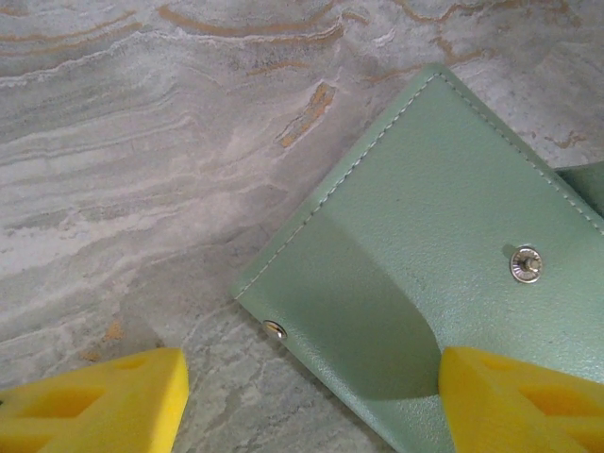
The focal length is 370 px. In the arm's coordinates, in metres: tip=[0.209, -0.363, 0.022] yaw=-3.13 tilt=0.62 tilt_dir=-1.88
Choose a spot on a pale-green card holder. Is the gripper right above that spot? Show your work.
Pale-green card holder: at (387, 271)
Spot straight below the gripper: (311, 366)
Gap right in the picture: about 0.016 m
Gap up in the picture: about 0.024 m
Picture right, in the arm's axes = (cos(yaw), sin(yaw)) = (cos(-3.13), sin(-3.13)) = (-1.000, -0.012)
Picture up, in the arm's axes = (-sin(yaw), cos(yaw)) = (0.012, -1.000)
Move = gap right * picture right + gap up * picture up = 0.016 * (-1.000, -0.012) + 0.024 * (0.012, -1.000) = (-0.016, -0.024) m
New position = tip + move = (0.209, -0.363) + (-0.016, -0.024) = (0.193, -0.387) m
Distance to move = sqrt((-0.016)^2 + (-0.024)^2) = 0.029 m
Lined up (within 0.02 m)? 0.029 >= 0.02, so no
